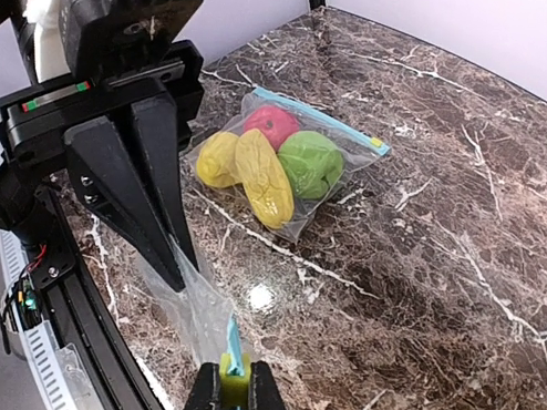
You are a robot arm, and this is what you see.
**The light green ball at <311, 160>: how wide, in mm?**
67

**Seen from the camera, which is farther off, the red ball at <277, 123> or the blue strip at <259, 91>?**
blue strip

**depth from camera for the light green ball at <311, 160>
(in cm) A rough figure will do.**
41

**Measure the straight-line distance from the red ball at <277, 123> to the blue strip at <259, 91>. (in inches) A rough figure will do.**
4

